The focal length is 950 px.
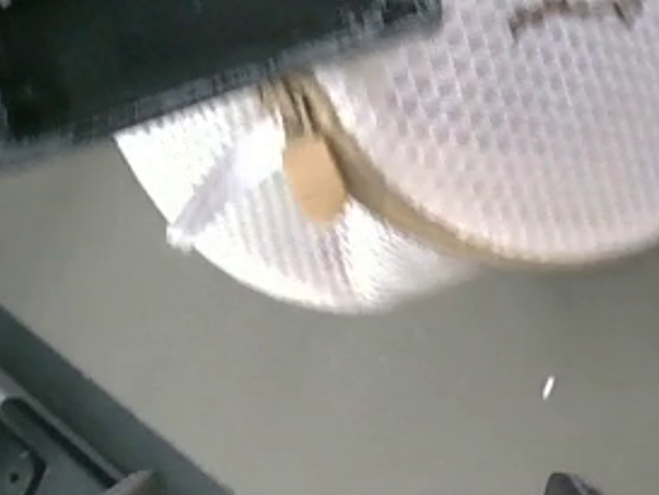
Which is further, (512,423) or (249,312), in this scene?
(249,312)

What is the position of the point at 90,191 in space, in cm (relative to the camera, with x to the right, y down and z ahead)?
(-12.3, -2.8, 50.5)

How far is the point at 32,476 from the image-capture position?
48.3 cm

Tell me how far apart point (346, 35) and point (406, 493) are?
0.261 metres

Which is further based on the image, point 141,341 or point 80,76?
point 141,341

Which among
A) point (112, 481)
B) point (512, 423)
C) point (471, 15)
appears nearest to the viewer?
point (471, 15)

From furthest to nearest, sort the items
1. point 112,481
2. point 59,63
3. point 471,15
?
point 112,481 > point 471,15 > point 59,63

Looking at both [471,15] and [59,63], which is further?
[471,15]

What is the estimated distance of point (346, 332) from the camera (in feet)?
1.360

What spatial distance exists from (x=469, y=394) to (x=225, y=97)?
0.807 ft

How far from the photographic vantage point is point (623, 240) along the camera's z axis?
0.690 ft

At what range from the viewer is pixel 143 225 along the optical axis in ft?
1.586

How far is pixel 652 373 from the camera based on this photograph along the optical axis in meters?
0.346

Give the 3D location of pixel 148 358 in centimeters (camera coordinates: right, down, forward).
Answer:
(-8.9, 5.5, 46.8)

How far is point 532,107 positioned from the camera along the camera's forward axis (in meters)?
0.192

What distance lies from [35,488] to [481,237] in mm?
369

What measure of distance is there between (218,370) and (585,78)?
11.22 inches

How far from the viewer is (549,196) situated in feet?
0.653

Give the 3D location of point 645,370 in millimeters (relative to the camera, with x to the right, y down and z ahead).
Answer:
(119, 46, 347)

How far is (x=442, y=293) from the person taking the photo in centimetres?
39.5

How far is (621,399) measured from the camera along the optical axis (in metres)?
0.350

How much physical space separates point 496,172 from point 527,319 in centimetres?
19.4
